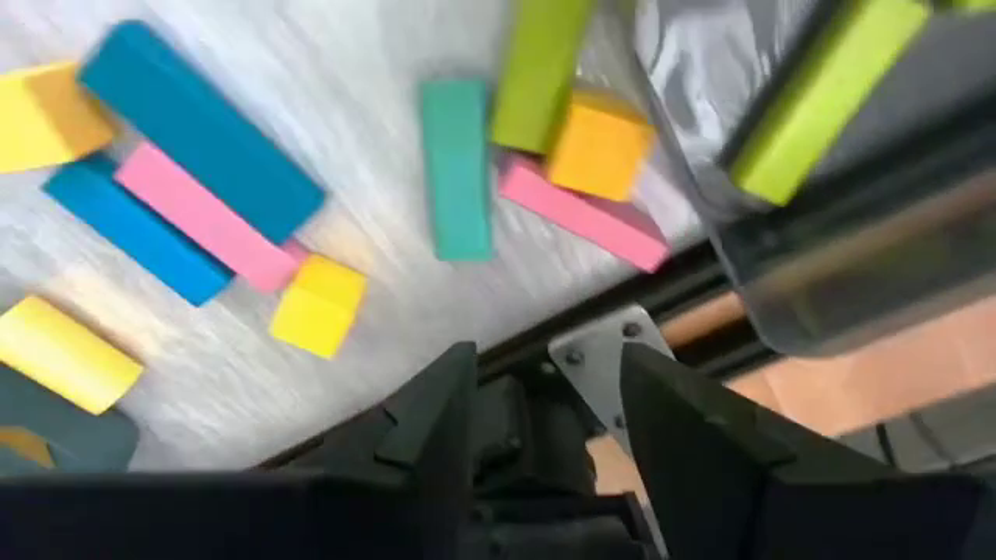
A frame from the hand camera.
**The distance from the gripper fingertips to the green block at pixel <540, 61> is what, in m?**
approximately 0.121 m

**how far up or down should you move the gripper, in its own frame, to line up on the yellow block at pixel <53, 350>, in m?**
down: 0.062 m

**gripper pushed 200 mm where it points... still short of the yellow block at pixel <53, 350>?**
no

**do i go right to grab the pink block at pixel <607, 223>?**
yes

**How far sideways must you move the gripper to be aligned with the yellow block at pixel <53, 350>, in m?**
left: 0.226 m

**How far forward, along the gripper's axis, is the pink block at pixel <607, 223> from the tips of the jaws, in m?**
approximately 0.108 m

